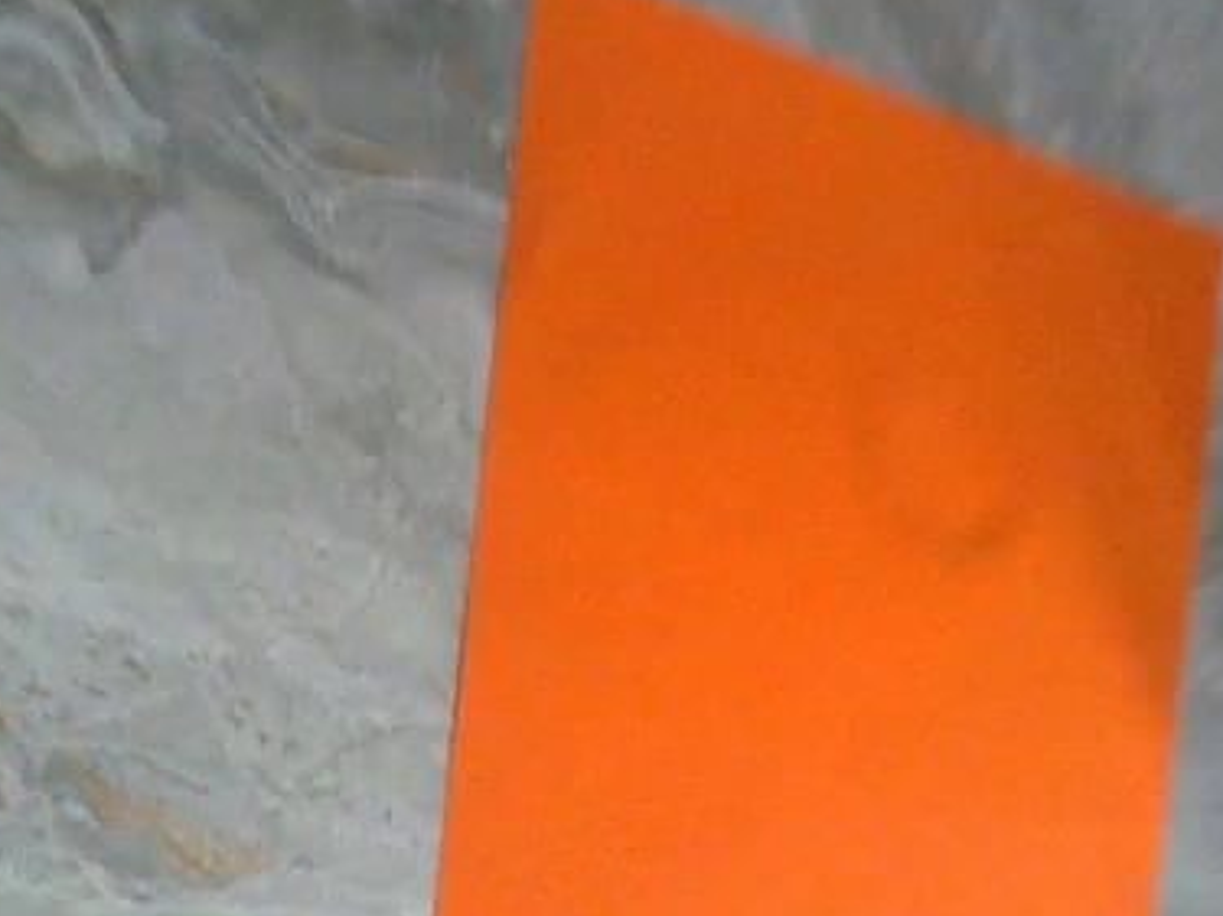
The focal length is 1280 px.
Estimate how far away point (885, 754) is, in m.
0.263
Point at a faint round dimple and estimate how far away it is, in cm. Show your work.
Position in the image: (937, 484)
Endpoints: (939, 373), (939, 552)
Apparent size = 552 - 373 = 179 px
Actual size ~ 3.7 cm
Depth = focal length * actual size / apparent size = 1280 * 3.7 / 179 = 26.5 cm
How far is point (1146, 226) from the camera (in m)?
0.297
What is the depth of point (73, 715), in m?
0.178
